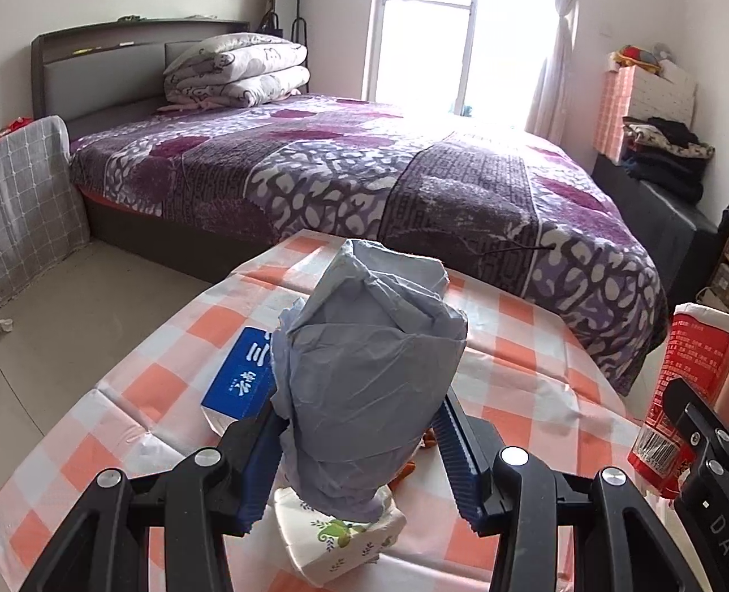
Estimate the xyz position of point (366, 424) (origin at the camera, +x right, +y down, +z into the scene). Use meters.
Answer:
(0.001, 0.038, 0.098)

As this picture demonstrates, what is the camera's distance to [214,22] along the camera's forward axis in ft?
4.875

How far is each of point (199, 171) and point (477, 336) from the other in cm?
65.4

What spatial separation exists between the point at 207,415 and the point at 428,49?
8.868ft

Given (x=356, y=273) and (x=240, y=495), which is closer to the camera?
(x=240, y=495)

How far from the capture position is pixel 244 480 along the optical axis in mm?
70

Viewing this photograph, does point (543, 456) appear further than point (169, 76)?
No

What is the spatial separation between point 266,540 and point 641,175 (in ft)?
6.370

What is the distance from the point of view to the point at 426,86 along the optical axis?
2.257m

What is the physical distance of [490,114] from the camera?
221.1 cm

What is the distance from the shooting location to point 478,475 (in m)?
0.072

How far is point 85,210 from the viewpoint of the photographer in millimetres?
928

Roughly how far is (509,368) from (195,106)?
175.2 centimetres

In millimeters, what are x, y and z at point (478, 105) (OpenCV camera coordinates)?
(843, -1410, 2203)

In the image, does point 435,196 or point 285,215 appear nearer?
point 435,196

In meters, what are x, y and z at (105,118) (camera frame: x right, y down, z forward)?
(-1.199, -0.839, 1.129)

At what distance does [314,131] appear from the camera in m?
0.889

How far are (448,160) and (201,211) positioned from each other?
0.557 m

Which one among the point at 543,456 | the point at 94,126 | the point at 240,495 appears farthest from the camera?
the point at 94,126

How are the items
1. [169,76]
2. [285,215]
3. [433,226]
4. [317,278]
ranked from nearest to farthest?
[317,278] < [433,226] < [285,215] < [169,76]

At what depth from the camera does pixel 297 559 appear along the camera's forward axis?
6.68 inches

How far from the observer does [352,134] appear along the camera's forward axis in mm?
902

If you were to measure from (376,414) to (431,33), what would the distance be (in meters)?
2.754
